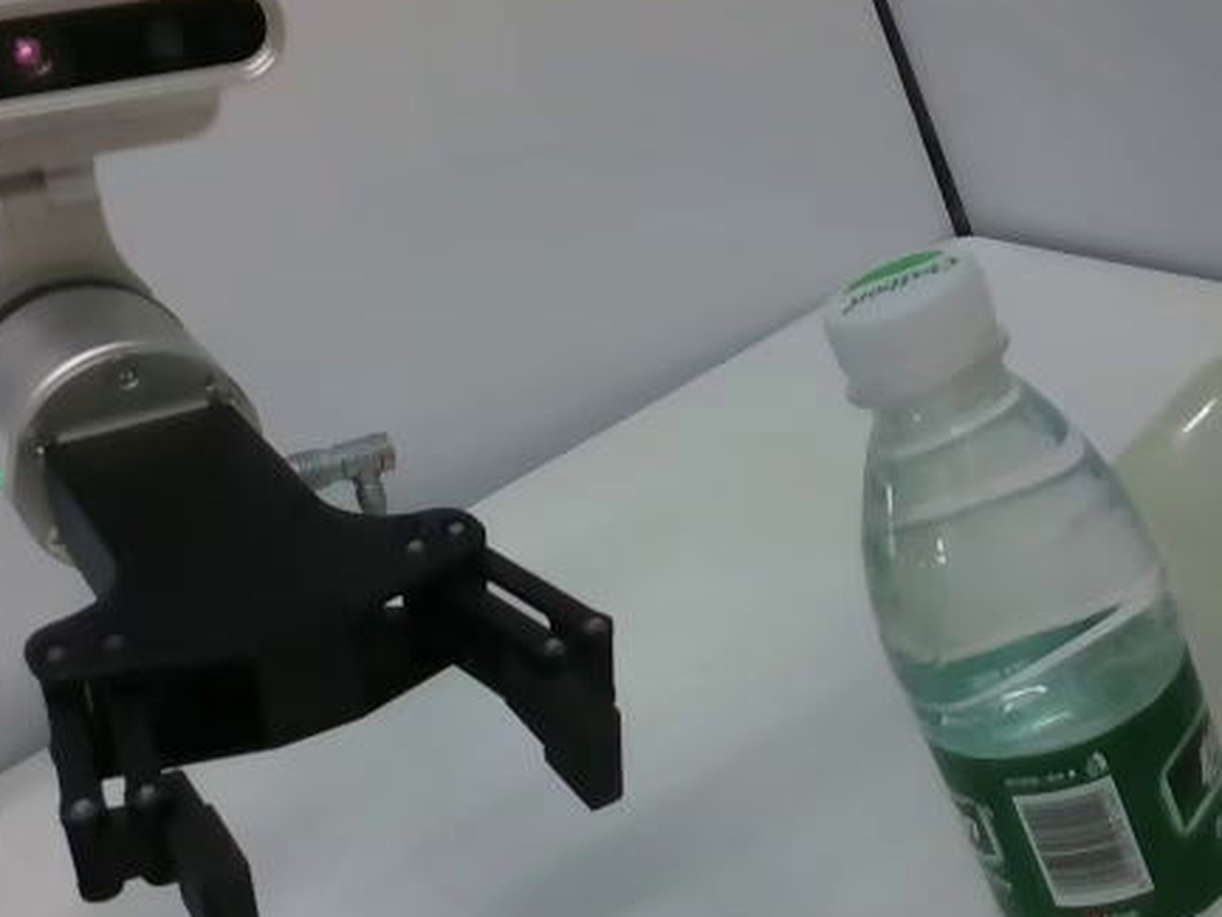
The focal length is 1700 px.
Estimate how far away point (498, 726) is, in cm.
65.0
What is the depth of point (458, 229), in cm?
84.8
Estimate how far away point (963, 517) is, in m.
0.338
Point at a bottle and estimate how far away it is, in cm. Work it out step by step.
Location: (1034, 639)
Edge pixels: (905, 688), (1166, 596)
Apparent size = √((1166 − 905)² + (688 − 596)²) = 277 px
Physical size ≈ 5.6 cm
Depth = focal length × physical size ÷ apparent size = 1700 × 5.6 ÷ 277 = 34.4 cm
